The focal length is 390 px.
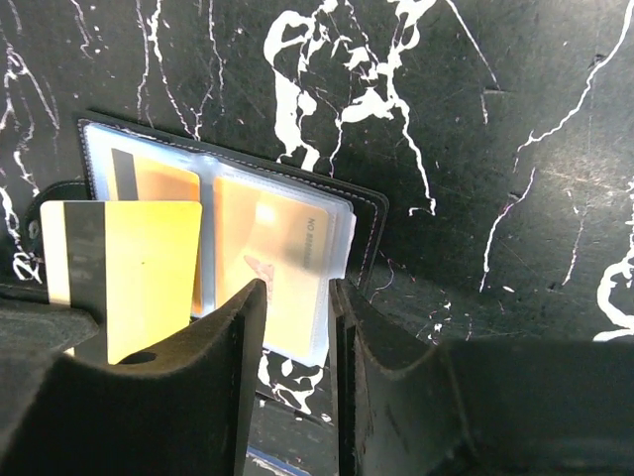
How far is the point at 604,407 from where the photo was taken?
3.1cm

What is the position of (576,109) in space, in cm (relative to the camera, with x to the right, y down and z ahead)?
(7.9, -4.1, 11.8)

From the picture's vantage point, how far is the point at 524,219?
5.50 inches

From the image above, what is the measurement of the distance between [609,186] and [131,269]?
17.3cm

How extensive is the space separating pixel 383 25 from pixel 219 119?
7.7cm

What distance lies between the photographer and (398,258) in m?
0.17

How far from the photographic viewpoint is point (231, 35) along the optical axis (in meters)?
0.14

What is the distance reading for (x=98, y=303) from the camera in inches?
5.99

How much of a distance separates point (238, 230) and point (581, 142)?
134 mm

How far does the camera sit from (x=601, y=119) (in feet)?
0.39

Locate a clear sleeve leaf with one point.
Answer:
(297, 327)

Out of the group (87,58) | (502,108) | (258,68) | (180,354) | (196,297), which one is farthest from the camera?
(196,297)

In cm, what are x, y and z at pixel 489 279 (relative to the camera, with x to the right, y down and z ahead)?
(6.9, 1.5, 15.6)

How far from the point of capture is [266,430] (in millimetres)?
276

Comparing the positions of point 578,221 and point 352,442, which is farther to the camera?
point 578,221

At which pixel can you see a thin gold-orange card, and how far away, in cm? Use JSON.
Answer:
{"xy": [139, 269], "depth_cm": 15.5}

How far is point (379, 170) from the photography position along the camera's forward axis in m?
0.15

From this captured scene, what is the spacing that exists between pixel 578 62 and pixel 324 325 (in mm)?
138

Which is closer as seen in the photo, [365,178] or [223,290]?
[365,178]
